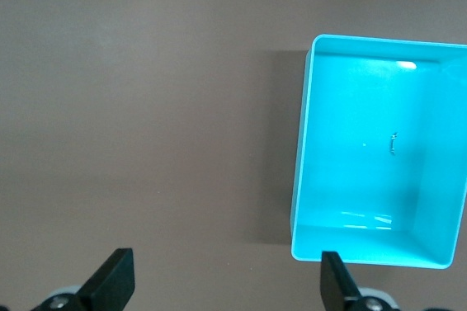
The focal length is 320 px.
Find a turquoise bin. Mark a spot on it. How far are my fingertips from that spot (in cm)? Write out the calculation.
Where the fingertips would meet: pixel (230, 257), depth ≈ 16.4 cm
Turquoise bin: pixel (393, 107), depth ≈ 52.7 cm
Forward = object depth - fingertip depth = 52.7 - 16.4 = 36.3 cm
Right of the fingertips ≈ 24.6 cm
Down from the fingertips ≈ -11.6 cm
Straight-line distance = sqrt(forward^2 + right^2 + down^2) = sqrt(36.3^2 + 24.6^2 + (-11.6)^2) = 45.4 cm
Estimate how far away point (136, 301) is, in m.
0.591
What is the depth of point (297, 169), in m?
0.496
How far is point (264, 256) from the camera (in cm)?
57.5
